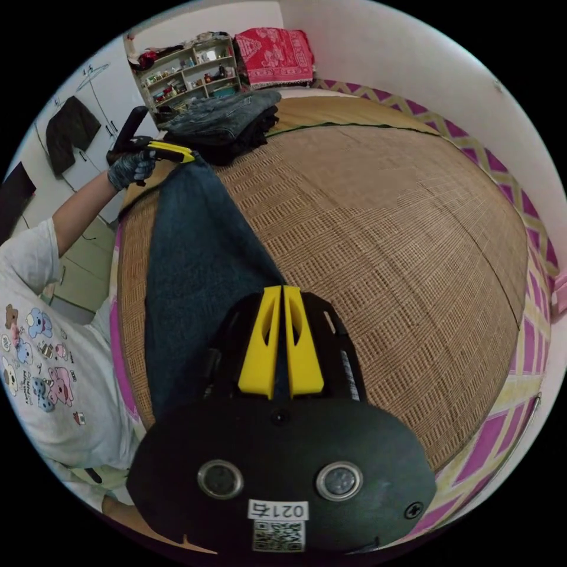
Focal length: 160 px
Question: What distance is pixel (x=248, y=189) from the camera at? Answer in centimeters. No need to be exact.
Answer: I'd say 35 centimeters.

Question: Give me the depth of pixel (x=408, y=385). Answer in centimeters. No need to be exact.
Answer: About 18 centimeters.

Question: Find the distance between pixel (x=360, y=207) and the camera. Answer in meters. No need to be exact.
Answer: Depth: 0.31 meters.

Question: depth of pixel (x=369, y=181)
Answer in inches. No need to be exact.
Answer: Depth: 14 inches.

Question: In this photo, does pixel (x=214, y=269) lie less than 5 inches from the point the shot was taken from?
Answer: No

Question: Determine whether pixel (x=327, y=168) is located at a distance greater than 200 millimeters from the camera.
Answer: Yes

